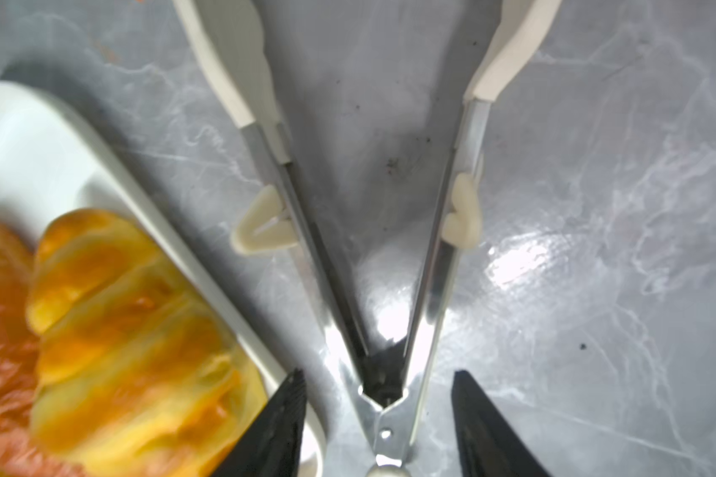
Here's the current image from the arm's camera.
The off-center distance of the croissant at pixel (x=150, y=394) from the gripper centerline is 8.0 cm left.
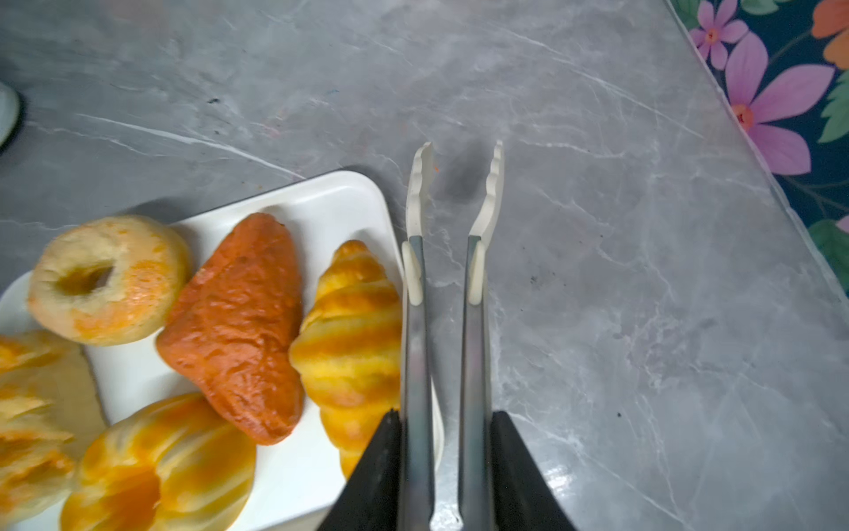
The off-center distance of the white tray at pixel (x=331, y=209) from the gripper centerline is 8.8 cm left.
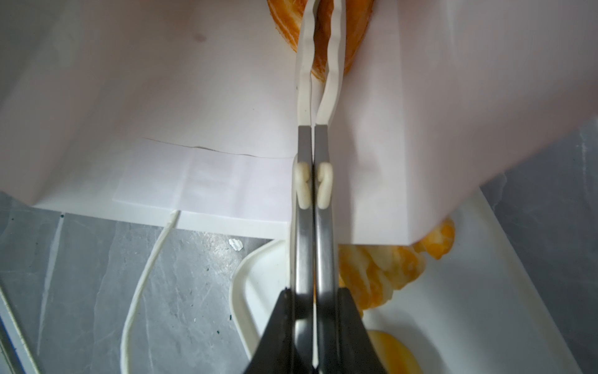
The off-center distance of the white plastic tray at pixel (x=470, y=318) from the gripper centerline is 13.0 cm right.
